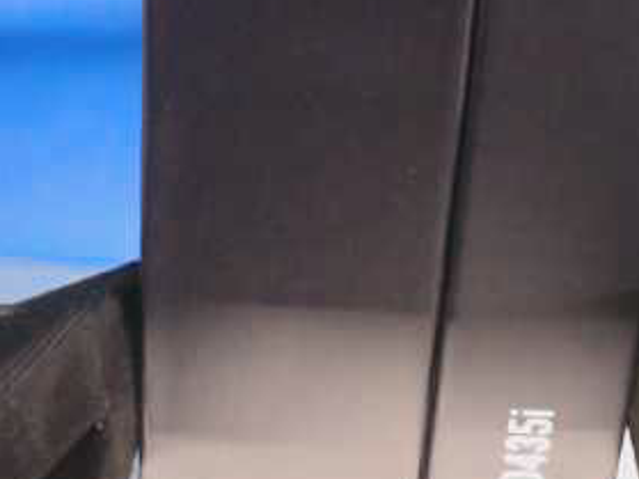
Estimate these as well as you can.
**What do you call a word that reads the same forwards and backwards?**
A palindrome

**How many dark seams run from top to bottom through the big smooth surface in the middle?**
One

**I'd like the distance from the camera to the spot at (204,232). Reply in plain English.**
Relative to the camera, the spot at (204,232) sits at a depth of 13.1 cm.

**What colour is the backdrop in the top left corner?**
Bright blue

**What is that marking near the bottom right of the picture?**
White sideways lettering ending in 435i

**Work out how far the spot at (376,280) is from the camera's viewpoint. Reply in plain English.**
The spot at (376,280) sits 13.6 cm from the camera.

